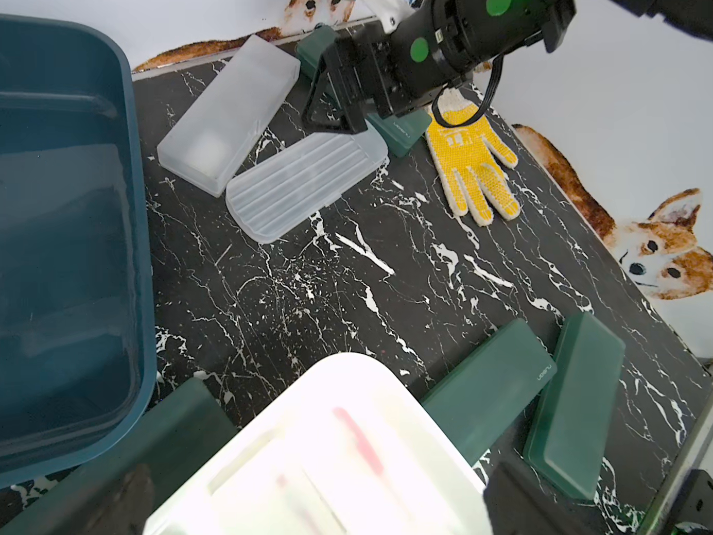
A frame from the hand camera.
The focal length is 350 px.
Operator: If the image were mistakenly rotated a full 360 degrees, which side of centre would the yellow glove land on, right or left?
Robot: right
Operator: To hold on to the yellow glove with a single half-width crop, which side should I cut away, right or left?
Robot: left
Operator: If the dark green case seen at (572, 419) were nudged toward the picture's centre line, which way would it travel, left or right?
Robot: left
